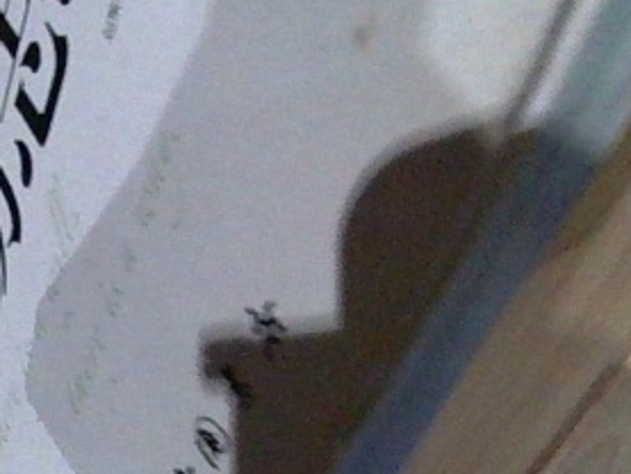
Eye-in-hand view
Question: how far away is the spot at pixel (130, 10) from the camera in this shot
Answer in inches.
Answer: about 3.7 inches

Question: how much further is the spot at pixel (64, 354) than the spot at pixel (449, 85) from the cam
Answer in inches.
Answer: about 1.3 inches

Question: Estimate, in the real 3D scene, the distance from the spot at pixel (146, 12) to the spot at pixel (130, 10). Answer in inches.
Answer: about 0.1 inches

